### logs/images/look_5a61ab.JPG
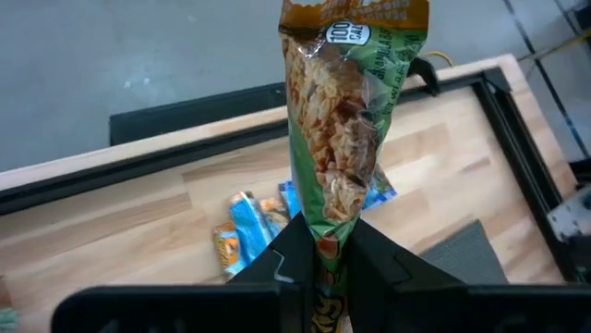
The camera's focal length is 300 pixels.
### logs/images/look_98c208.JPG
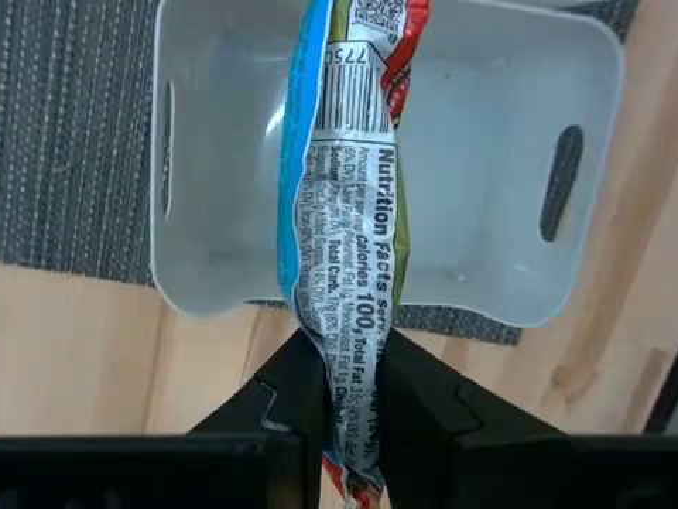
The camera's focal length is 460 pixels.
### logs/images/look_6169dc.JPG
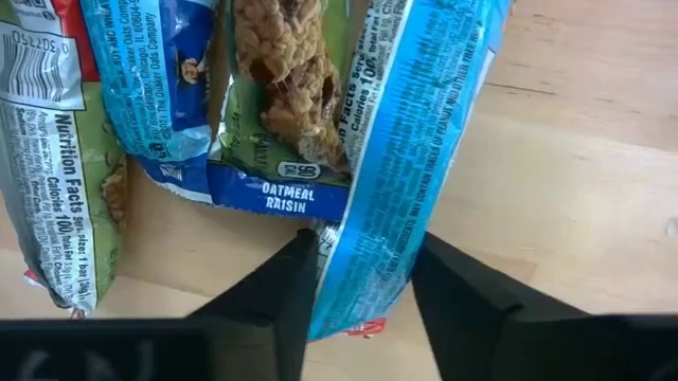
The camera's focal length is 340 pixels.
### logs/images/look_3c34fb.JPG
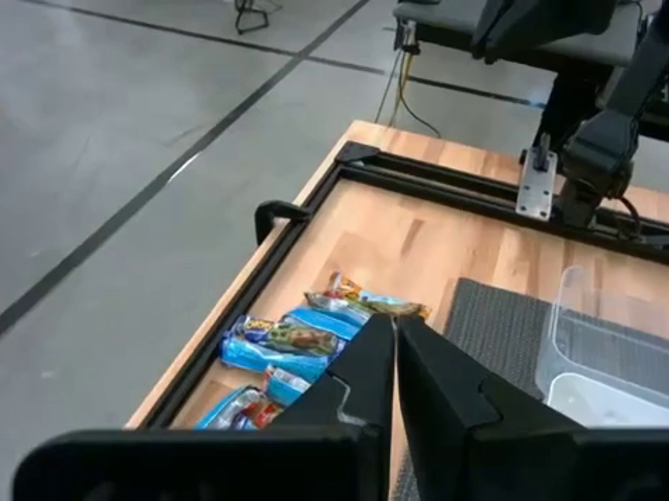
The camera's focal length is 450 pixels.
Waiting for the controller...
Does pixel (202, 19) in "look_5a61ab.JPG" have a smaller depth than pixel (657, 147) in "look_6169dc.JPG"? no
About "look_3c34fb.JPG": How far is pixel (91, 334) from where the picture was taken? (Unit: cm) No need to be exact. about 151 cm
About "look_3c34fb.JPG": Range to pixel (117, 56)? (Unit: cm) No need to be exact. about 288 cm
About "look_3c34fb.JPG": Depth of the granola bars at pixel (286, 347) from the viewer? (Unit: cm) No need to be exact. about 50 cm
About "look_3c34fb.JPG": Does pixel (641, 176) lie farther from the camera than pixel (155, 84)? no
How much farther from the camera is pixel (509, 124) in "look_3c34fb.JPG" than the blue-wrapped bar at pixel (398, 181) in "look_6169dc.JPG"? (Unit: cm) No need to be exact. 230 cm
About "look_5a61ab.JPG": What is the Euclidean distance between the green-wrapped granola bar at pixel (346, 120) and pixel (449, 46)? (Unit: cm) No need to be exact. about 220 cm
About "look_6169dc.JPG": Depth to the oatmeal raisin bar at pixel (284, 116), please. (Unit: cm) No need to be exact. about 8 cm
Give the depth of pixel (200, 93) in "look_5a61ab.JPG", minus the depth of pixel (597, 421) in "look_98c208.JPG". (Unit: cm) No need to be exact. 89 cm
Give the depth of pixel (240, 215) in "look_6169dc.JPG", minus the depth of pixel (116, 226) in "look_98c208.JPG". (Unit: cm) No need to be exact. -13 cm
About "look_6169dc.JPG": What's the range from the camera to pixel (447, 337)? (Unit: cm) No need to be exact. about 8 cm
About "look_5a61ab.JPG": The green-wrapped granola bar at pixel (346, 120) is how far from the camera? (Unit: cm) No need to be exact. about 8 cm
